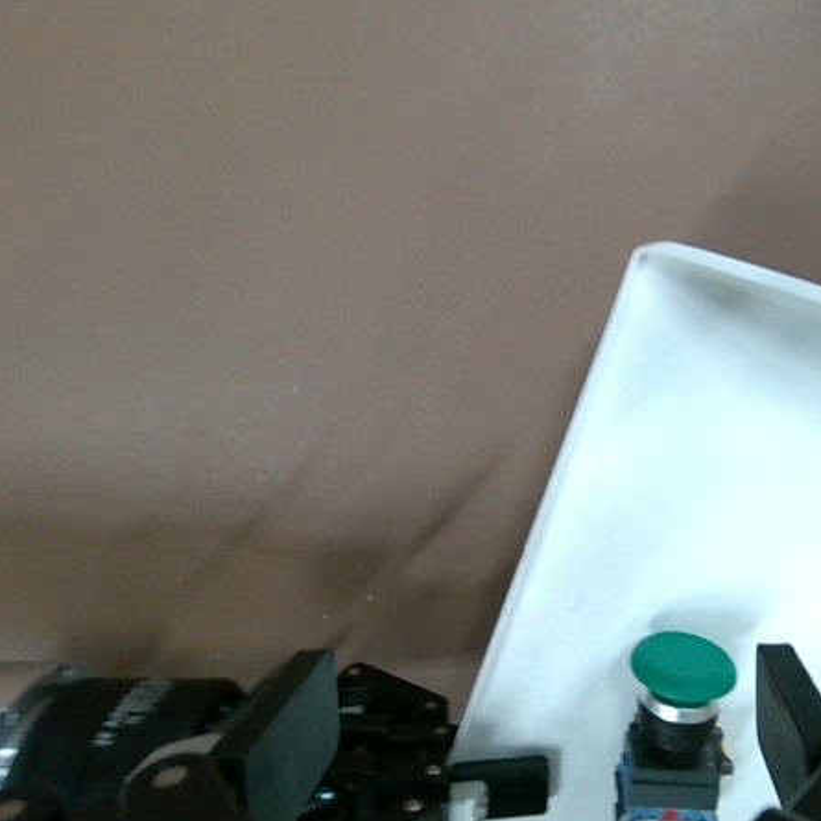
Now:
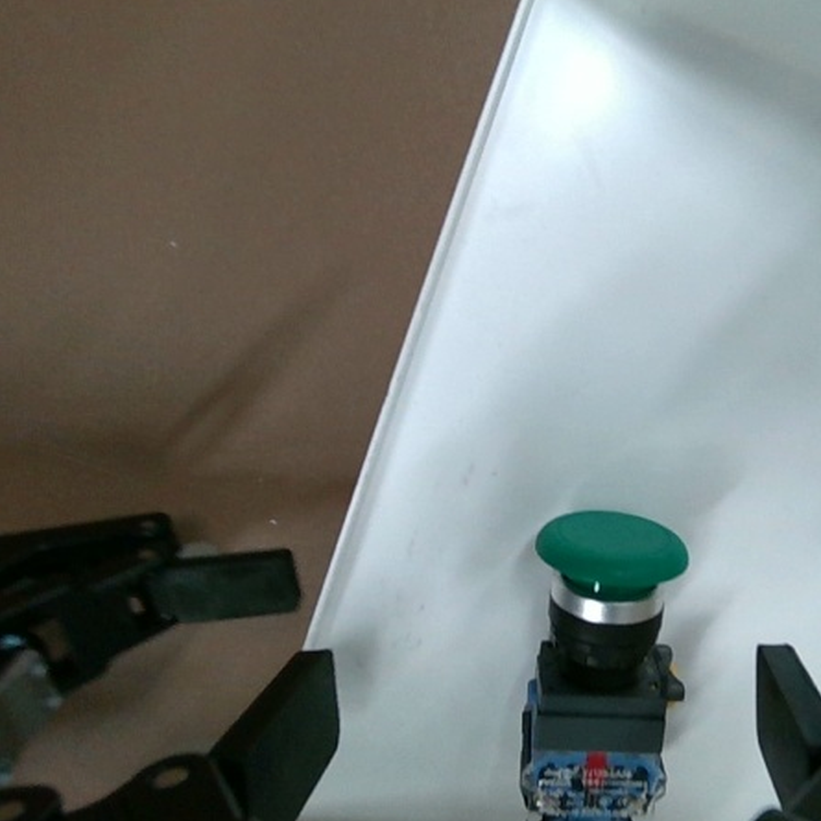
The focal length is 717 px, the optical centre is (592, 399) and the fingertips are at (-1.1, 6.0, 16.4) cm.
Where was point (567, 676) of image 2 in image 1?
[650, 754]
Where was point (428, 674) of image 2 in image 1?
[547, 742]
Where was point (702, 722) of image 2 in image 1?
[743, 783]
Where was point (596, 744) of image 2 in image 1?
[671, 803]
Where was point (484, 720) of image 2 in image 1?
[586, 777]
